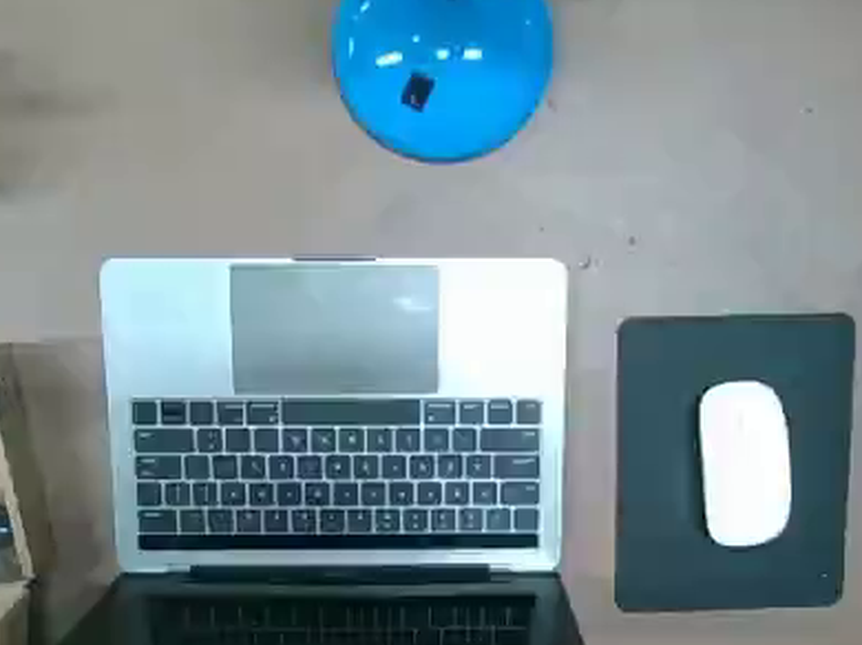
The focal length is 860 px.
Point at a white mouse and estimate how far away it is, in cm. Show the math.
Pixel: (743, 436)
Edge pixels: (739, 380), (751, 546)
Size in the image = √((751 - 739)² + (546 - 380)²) = 166 px
True size ≈ 11.4 cm
Depth = focal length · true size / size in the image = 860 · 11.4 / 166 = 59.1 cm
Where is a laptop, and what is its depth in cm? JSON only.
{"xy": [337, 429], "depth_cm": 57.7}
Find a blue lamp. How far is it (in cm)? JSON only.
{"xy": [443, 32], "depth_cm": 53.6}
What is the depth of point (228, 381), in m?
0.570
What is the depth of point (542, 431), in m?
0.581
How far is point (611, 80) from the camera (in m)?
0.550
